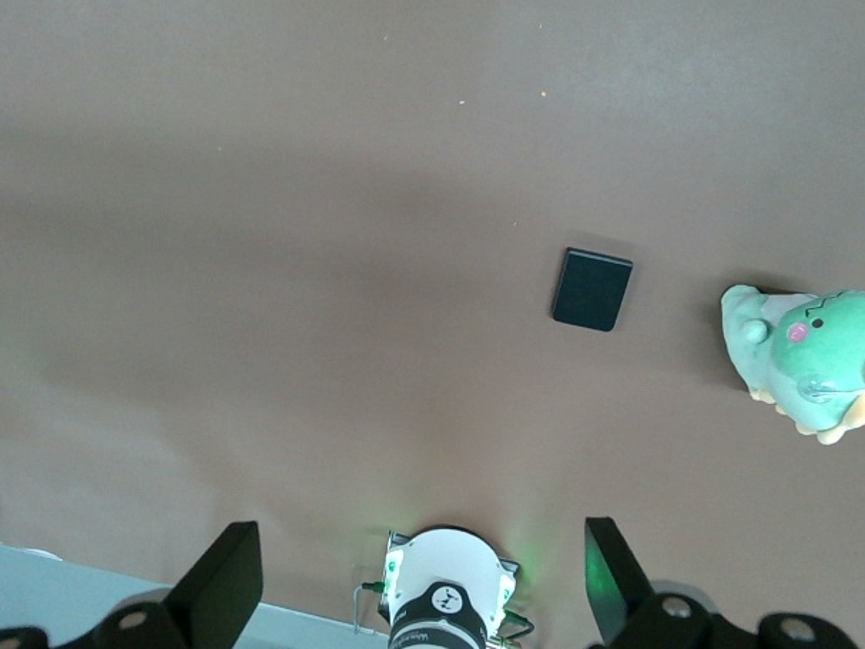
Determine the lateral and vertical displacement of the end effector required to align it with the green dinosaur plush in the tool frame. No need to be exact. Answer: Right 0.31 meters; up 0.00 meters
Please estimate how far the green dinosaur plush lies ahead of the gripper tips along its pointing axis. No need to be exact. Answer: Approximately 0.29 meters
